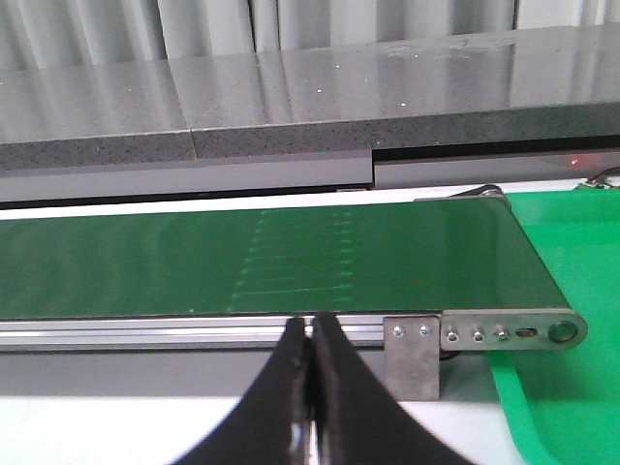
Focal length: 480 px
- distance from camera to the spot at x=564, y=322: 277 mm.
- distance from camera to the spot at x=396, y=291: 308 mm.
- the spot at x=185, y=157 distance from lens: 601 mm.
- the spot at x=59, y=22 behind the spot at x=127, y=381 (depth): 838 mm.
- estimated depth of the spot at x=604, y=211: 479 mm.
- the spot at x=132, y=427 depth estimate: 322 mm.
